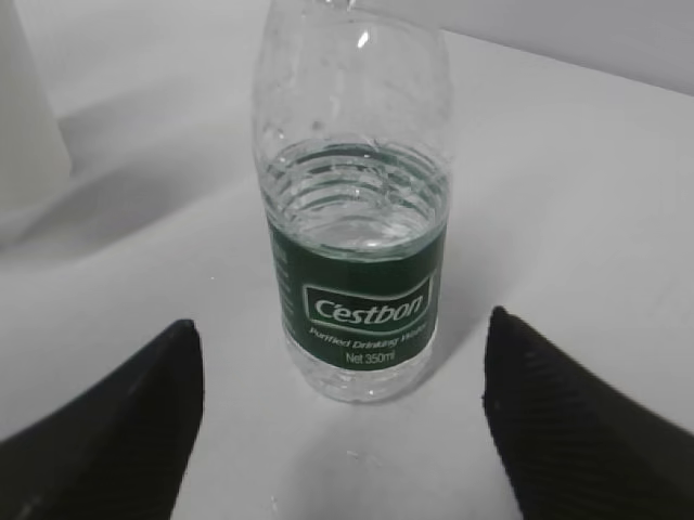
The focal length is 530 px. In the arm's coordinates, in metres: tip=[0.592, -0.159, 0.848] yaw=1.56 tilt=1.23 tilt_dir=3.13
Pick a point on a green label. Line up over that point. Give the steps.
Green label: pixel (358, 286)
Going straight down, the gripper lands at: (339, 501)
Gap right in the picture ≈ 0.005 m
Gap up in the picture ≈ 0.034 m
Picture right, in the arm's axes = (cos(yaw), sin(yaw)) = (cos(1.56), sin(1.56)) = (0.011, 1.000)
Picture up, in the arm's axes = (-sin(yaw), cos(yaw)) = (-1.000, 0.011)
Move = gap right · picture right + gap up · picture up = 0.005 · (0.011, 1.000) + 0.034 · (-1.000, 0.011) = (-0.034, 0.005) m
Goal = tip + move = (0.592, -0.159) + (-0.034, 0.005) = (0.558, -0.154) m
Distance to move = √((-0.034)² + 0.005²) = 0.034 m
Lined up to begin with (within 0.02 m)? 0.034 ≥ 0.02, so no
